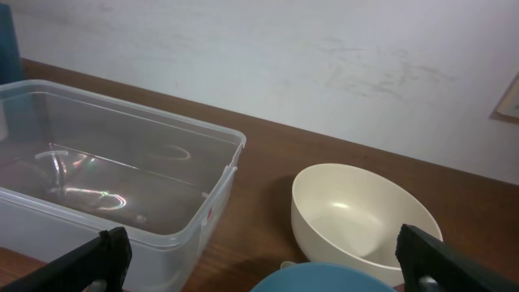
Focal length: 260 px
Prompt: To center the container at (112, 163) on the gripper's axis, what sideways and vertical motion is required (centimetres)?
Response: 21.9 centimetres to the left; 11.7 centimetres down.

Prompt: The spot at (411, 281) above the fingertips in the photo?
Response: No.

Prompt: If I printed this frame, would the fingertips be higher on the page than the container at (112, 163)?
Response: No.

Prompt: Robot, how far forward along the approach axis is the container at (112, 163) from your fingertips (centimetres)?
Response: 27.3 centimetres.

